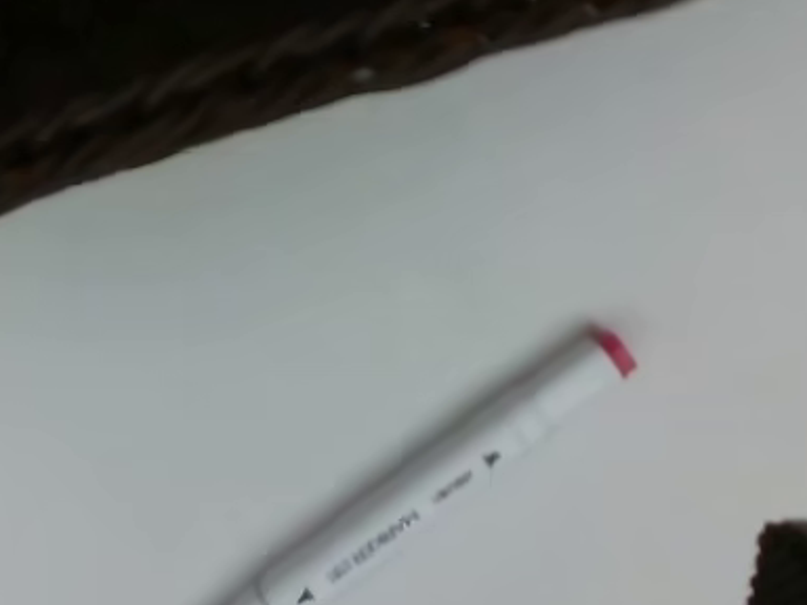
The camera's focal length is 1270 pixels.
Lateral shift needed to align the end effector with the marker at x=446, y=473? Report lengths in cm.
4.0 centimeters right
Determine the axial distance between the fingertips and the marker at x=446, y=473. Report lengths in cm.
around 17.3 centimeters
